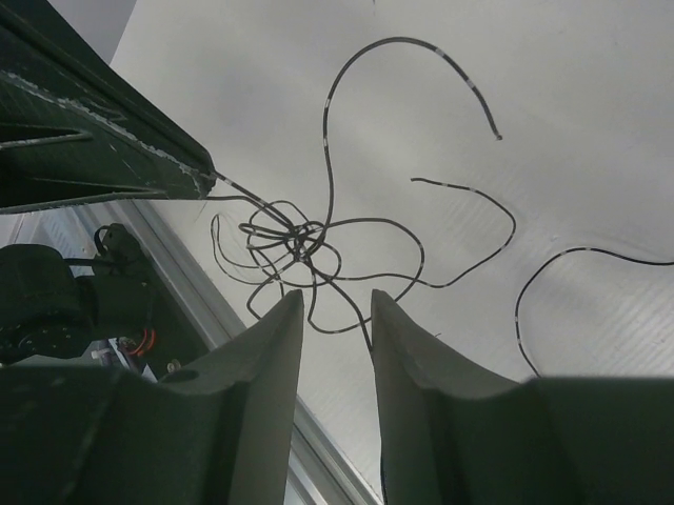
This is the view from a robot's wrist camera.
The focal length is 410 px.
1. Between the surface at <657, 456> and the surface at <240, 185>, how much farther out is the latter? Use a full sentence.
The distance from the camera to the surface at <240, 185> exceeds that to the surface at <657, 456> by 33.9cm.
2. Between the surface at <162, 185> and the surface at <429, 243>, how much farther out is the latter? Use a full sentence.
The distance from the camera to the surface at <429, 243> exceeds that to the surface at <162, 185> by 14.7cm.
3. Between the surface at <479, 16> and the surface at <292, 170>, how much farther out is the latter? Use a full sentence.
The distance from the camera to the surface at <292, 170> exceeds that to the surface at <479, 16> by 6.9cm.
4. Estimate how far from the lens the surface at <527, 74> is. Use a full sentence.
The range from the camera to the surface at <527, 74> is 25.4cm.
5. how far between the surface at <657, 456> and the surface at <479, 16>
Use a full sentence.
In the real scene, the surface at <657, 456> and the surface at <479, 16> are separated by 30.3cm, point to point.
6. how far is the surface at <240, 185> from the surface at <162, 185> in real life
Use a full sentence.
The distance separating the surface at <162, 185> and the surface at <240, 185> is roughly 24.0cm.
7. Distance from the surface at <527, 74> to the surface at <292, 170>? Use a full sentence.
Going straight from the surface at <292, 170> to the surface at <527, 74> covers 18.3cm.
